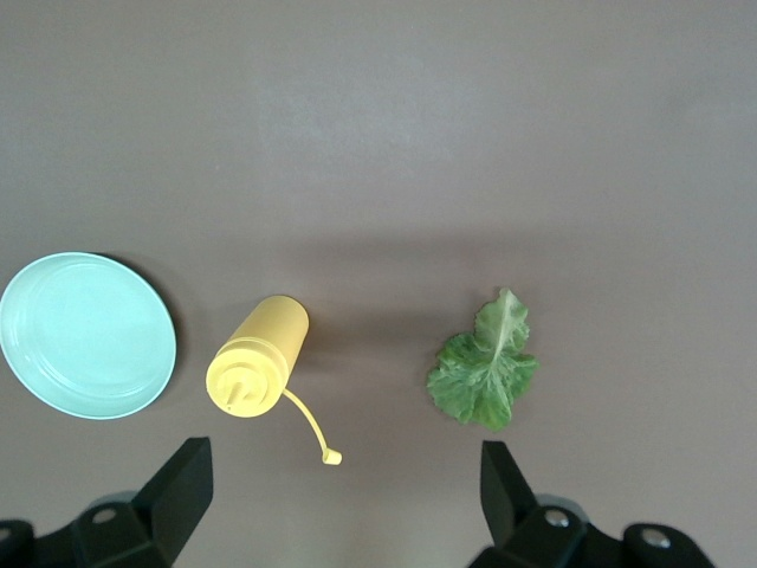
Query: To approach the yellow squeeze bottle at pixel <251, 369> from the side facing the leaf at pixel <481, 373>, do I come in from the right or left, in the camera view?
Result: Right
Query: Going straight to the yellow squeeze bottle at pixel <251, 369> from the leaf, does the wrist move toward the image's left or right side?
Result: Left
